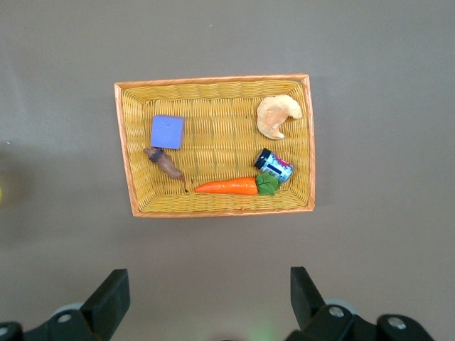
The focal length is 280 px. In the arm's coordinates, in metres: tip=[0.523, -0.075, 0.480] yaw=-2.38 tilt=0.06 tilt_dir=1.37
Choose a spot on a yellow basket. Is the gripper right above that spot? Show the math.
Yellow basket: at (215, 145)
Spot straight below the gripper: (231, 169)
Offset right in the picture ≈ -0.034 m
Offset up in the picture ≈ 0.052 m
Picture right, in the arm's axes = (cos(yaw), sin(yaw)) = (cos(-2.38), sin(-2.38)) = (-0.724, -0.690)
Picture up, in the arm's axes = (-sin(yaw), cos(yaw)) = (0.690, -0.724)
Move = offset right · picture right + offset up · picture up = -0.034 · (-0.724, -0.690) + 0.052 · (0.690, -0.724) = (0.060, -0.014) m
Target = tip + move = (0.523, -0.075) + (0.060, -0.014) = (0.583, -0.089) m
Length of the move = √(0.060² + (-0.014)²) = 0.062 m
Lined up (within 0.02 m)? 0.062 ≥ 0.02, so no
